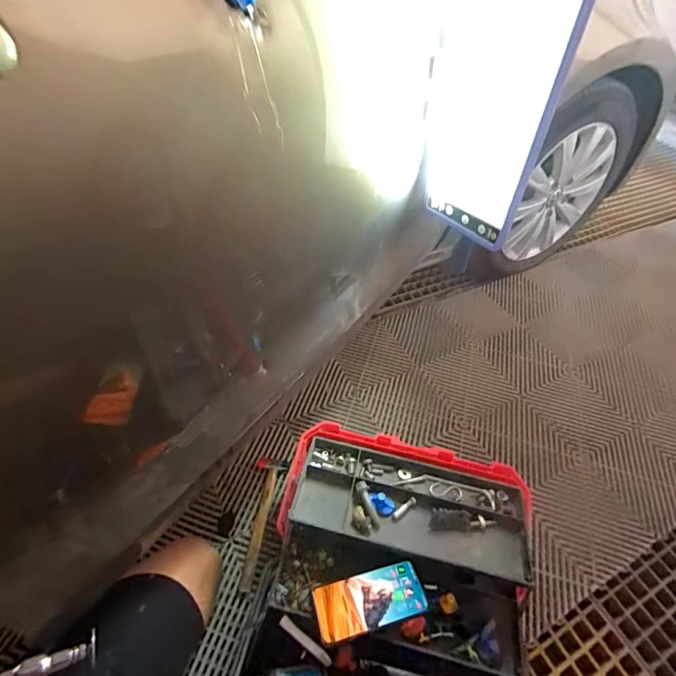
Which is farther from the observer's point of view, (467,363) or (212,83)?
(467,363)

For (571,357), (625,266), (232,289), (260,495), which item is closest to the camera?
(232,289)

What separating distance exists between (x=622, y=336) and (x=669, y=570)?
657 mm

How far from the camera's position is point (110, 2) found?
0.354 m

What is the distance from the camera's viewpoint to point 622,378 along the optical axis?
1098 mm

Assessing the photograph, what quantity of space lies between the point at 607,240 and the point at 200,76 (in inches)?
68.07

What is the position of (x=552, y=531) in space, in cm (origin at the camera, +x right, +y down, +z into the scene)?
(44.4, 40.1, 81.2)

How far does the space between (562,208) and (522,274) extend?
248 millimetres

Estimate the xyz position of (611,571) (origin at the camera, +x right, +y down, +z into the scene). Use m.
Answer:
(0.537, 0.459, 0.769)

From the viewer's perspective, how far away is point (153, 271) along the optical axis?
25.61 inches

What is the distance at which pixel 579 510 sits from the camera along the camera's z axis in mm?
841

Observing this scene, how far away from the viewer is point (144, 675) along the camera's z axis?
463 mm

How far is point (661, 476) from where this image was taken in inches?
35.94

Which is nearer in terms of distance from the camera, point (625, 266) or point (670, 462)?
point (670, 462)

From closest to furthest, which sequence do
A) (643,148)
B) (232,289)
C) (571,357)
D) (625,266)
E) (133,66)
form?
(133,66), (232,289), (571,357), (643,148), (625,266)

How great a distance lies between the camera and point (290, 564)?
60.9 cm

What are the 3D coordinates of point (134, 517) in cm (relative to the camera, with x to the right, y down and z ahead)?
(-21.6, 19.0, 41.7)

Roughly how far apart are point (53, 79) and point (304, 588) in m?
0.723

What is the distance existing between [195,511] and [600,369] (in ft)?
3.685

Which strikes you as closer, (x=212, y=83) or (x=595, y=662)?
(x=212, y=83)

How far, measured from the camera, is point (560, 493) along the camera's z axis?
2.834 feet

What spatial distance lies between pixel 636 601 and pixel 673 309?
1099 millimetres

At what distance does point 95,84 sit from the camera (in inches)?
16.98
